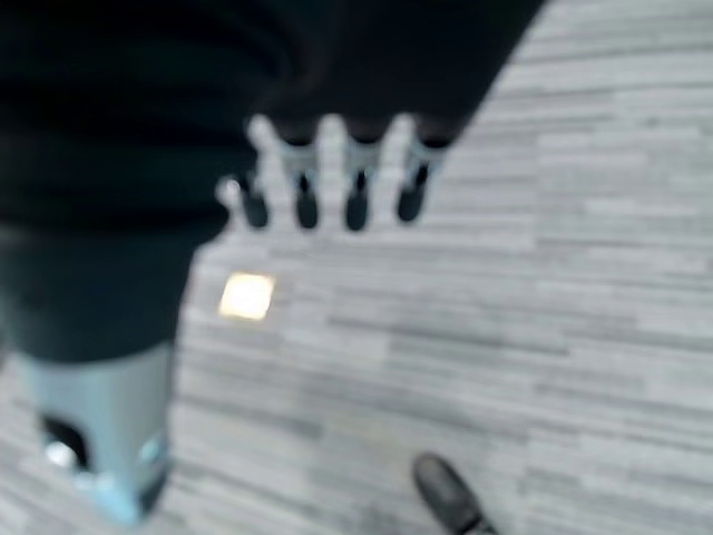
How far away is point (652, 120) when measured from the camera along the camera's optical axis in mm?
641

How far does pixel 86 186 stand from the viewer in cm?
6.6

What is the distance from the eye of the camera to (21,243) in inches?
2.73

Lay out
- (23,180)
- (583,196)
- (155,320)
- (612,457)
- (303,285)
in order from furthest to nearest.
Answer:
(303,285) → (583,196) → (612,457) → (155,320) → (23,180)

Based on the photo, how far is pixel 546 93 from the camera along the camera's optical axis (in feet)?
2.417

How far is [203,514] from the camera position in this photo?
68.8cm

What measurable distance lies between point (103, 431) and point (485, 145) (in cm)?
82.0

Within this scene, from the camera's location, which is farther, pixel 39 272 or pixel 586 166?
pixel 586 166

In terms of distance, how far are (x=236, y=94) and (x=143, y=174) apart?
2.3cm

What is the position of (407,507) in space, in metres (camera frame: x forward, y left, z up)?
(0.574, -0.110, -0.363)

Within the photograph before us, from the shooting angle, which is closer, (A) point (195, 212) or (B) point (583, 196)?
(A) point (195, 212)

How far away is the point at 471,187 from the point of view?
72.8cm

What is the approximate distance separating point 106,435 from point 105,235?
7.3cm

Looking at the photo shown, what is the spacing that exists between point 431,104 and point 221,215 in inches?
2.45

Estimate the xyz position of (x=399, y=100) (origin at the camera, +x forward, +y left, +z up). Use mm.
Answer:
(93, -16, 48)

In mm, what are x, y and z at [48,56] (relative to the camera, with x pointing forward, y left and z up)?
(53, 44, 35)

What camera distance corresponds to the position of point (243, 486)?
67.9cm

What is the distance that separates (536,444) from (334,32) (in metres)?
0.639

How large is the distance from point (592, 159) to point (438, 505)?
2.178 feet

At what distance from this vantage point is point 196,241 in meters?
0.083

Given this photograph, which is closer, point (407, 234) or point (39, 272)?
point (39, 272)

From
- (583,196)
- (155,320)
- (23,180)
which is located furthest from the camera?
(583,196)

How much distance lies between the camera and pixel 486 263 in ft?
2.167
